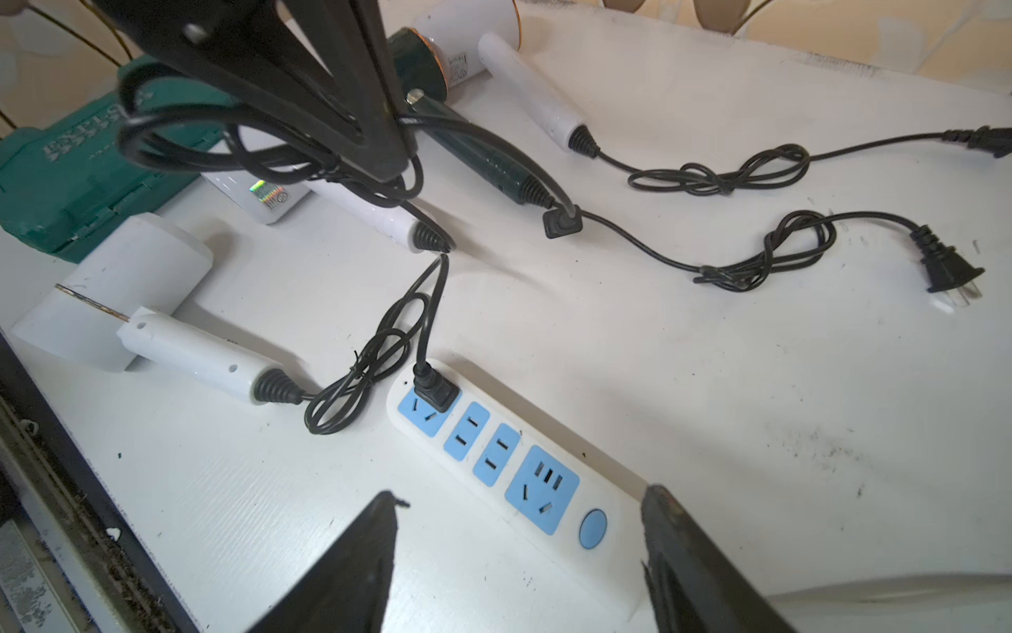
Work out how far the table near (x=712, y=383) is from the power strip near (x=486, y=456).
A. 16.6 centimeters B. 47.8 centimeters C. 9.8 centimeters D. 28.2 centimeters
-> A. 16.6 centimeters
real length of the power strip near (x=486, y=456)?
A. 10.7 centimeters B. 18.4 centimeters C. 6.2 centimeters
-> B. 18.4 centimeters
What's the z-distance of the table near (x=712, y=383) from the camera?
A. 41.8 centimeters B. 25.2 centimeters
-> B. 25.2 centimeters
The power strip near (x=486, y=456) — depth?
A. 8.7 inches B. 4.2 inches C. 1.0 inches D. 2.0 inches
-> A. 8.7 inches
